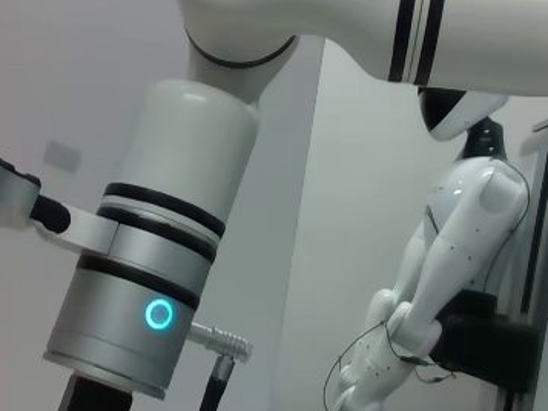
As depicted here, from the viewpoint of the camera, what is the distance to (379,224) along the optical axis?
242.6 cm

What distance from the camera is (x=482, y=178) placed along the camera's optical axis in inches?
71.58

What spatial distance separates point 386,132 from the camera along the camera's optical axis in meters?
2.42

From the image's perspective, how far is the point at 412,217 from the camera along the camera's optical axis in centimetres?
242.6

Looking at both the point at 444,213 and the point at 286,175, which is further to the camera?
the point at 444,213

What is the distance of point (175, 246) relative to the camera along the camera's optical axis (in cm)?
46.9

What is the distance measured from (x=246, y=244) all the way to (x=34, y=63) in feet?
0.76

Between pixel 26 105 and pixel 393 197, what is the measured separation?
1729 millimetres

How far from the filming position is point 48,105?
2.538 feet

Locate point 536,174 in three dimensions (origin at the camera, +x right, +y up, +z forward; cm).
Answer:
(54.1, 6.3, 200.2)

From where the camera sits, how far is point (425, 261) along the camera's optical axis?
1.88 meters

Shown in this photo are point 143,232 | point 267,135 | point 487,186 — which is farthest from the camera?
point 487,186

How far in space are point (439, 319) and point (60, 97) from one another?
50.37 inches

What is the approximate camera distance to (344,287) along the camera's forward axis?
242.9 centimetres

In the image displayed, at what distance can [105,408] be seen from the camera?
0.46 metres

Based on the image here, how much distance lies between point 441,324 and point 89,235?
150.6 centimetres

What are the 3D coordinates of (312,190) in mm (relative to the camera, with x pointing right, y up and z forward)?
(99, 37, 2429)

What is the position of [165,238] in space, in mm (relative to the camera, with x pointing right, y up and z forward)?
(-55, -16, 467)

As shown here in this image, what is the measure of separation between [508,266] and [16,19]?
1.51 meters

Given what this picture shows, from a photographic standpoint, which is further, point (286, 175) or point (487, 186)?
point (487, 186)

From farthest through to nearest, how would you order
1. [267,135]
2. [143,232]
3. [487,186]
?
[487,186] > [267,135] > [143,232]

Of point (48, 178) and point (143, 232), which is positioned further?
point (48, 178)

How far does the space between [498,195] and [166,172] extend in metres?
1.41
